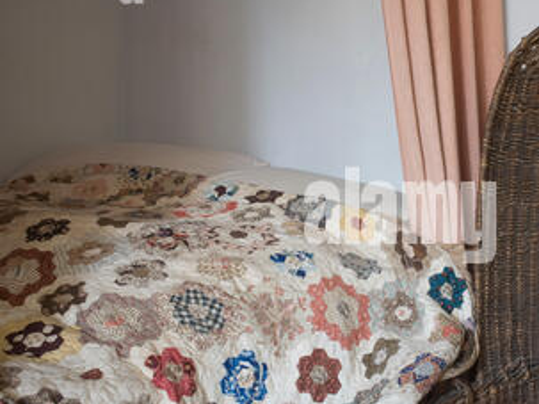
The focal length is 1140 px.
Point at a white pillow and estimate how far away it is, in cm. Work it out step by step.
Pixel: (144, 157)
Edge pixels: (15, 173), (267, 164)
Size in the image = sqrt((267 - 15)^2 + (173 - 164)^2) = 252 px
Real size ≈ 58.0 cm
Distance = focal length * real size / size in the image = 1140 * 58.0 / 252 = 262.4 cm
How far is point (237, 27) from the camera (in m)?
3.010
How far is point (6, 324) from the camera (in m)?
1.699
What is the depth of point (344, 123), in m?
2.844
